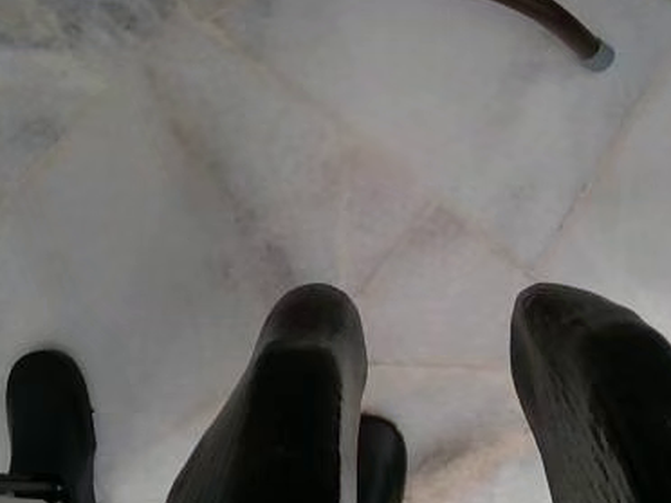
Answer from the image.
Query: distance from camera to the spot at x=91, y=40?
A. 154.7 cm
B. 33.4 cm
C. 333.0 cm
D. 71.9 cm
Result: D.
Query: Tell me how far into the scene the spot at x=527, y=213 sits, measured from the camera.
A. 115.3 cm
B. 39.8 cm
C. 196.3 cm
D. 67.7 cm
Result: D.
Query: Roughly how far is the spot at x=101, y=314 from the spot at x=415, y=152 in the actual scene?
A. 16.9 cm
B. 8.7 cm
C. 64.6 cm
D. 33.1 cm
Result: D.
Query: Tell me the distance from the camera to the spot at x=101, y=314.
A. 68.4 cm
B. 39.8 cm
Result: A.
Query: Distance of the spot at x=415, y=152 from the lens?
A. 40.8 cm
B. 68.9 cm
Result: B.
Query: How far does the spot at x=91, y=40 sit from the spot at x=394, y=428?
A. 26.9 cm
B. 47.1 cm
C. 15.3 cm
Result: B.
